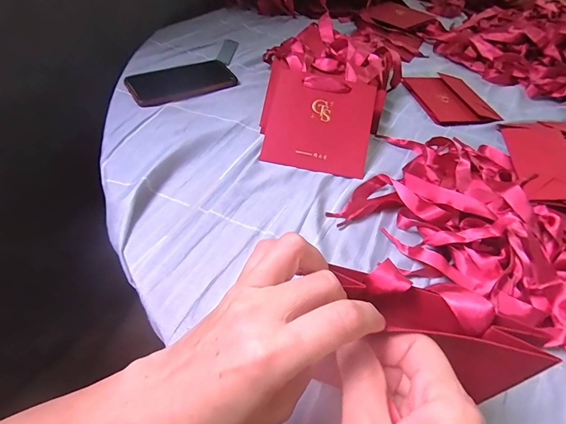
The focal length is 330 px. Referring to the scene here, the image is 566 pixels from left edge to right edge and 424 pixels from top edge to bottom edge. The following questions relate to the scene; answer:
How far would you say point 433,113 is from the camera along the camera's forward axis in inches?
22.12

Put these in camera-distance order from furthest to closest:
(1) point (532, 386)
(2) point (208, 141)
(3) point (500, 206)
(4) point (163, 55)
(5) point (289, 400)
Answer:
(4) point (163, 55), (2) point (208, 141), (3) point (500, 206), (1) point (532, 386), (5) point (289, 400)

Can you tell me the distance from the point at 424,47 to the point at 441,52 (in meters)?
0.04

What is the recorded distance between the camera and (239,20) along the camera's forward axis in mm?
703

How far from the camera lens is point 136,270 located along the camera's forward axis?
1.070 ft

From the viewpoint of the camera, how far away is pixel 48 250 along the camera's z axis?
59.5 cm

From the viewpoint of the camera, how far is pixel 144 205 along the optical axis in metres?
0.37

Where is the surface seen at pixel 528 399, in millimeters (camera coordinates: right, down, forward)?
(214, 163, 287)

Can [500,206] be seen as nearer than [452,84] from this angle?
Yes

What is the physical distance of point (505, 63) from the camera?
67.7 centimetres

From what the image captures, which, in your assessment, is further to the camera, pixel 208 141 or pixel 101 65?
pixel 101 65

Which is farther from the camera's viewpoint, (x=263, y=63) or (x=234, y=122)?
(x=263, y=63)

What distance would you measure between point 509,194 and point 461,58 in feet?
1.54

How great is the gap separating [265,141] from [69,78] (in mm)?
297

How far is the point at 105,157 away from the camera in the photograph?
0.42 metres

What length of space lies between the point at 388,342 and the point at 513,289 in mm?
223

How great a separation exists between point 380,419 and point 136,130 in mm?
446

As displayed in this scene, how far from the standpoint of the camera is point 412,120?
0.54m

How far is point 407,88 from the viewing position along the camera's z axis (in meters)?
0.60

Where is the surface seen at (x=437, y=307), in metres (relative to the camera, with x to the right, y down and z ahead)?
(0.087, 0.054, 0.187)

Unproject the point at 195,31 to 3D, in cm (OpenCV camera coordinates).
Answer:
(-17.6, -36.3, 66.4)

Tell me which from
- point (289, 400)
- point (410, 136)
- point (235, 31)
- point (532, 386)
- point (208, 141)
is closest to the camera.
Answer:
point (289, 400)

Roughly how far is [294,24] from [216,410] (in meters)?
0.77
